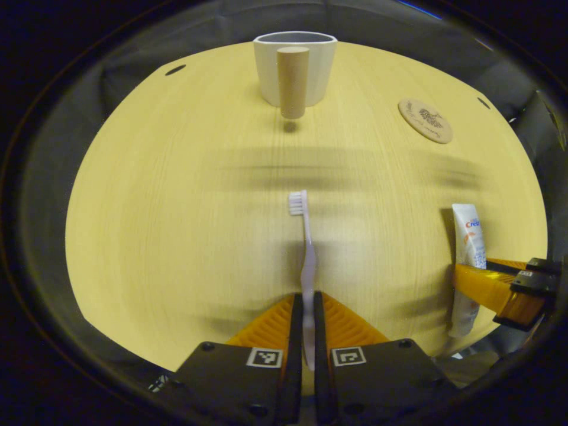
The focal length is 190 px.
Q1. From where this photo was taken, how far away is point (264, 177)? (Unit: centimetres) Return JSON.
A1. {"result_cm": 16.4}

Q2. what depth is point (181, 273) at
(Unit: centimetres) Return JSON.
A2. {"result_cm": 14.6}

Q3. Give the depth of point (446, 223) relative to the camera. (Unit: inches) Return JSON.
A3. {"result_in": 5.6}

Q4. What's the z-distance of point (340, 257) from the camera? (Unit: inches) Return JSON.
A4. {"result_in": 5.6}

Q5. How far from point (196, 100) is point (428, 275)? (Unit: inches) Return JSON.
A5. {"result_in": 14.8}

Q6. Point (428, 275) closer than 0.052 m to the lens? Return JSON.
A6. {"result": false}

